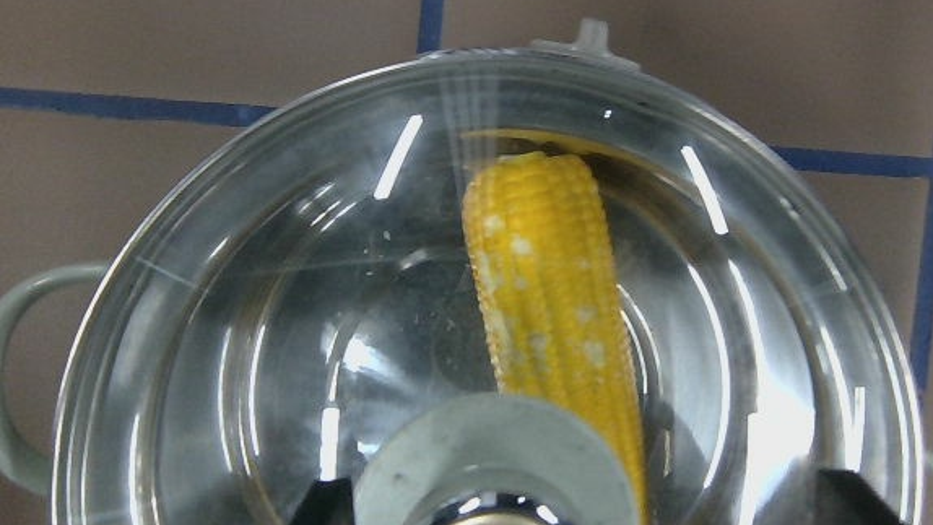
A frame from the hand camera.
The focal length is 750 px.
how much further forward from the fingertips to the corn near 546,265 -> around 88 millimeters
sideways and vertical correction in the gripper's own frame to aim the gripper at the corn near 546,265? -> 5 millimeters to the left, 35 millimeters up
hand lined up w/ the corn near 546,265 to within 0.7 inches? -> no
